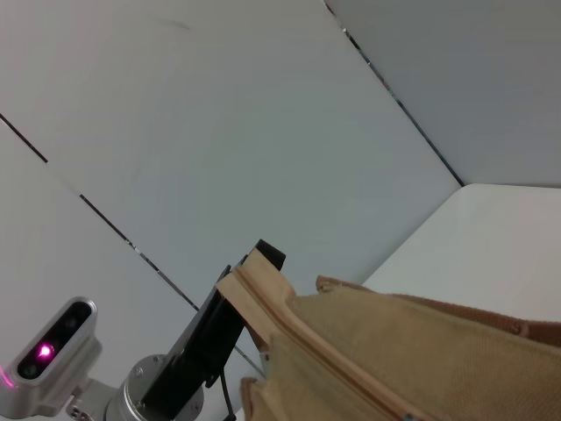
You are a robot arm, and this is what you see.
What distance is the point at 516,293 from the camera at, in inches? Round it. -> 20 inches
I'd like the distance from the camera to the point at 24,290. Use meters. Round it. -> 0.66 meters
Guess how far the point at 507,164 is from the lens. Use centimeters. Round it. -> 66 centimeters
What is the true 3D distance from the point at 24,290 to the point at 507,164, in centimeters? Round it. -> 62 centimeters
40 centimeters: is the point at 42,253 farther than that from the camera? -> Yes
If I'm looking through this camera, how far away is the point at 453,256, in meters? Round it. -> 0.64 meters
